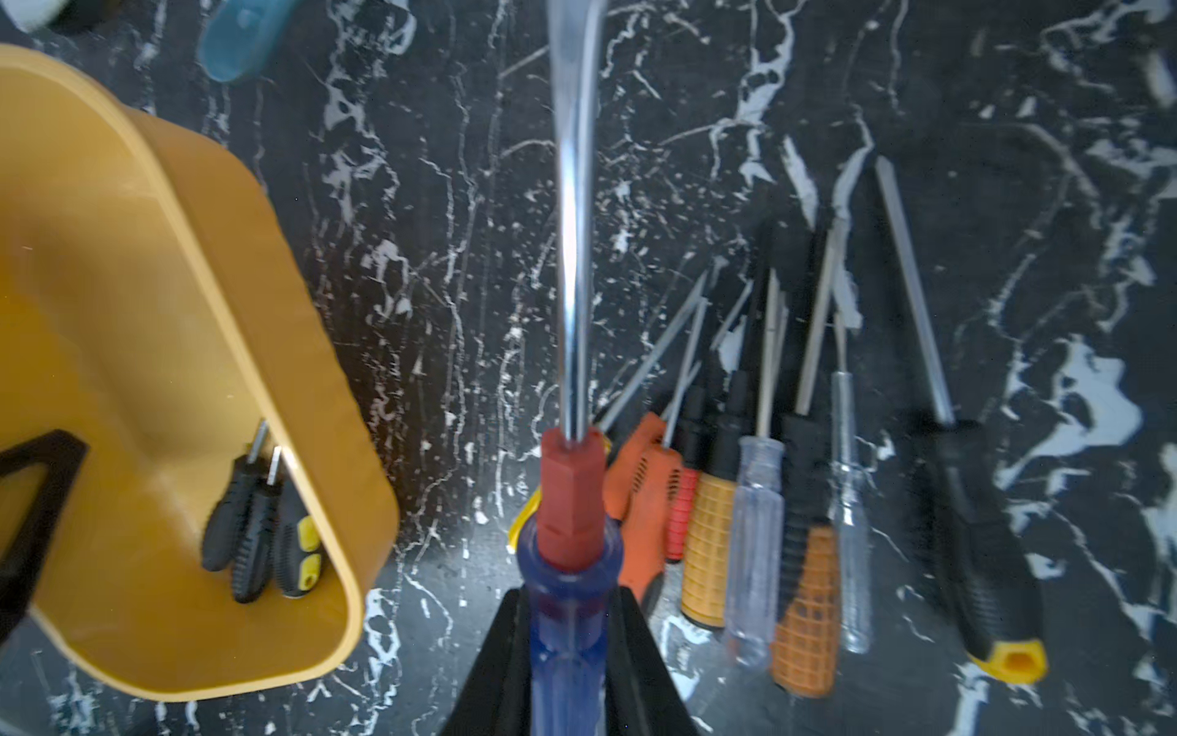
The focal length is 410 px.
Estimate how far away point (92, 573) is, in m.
0.209
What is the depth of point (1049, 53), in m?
0.150
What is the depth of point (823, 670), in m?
0.161
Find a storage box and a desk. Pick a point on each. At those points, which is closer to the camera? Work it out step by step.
Storage box: pixel (222, 255), depth ≈ 14.9 cm
Desk: pixel (446, 191), depth ≈ 22.1 cm
Compare the depths: 14.9 < 22.1
Answer: storage box
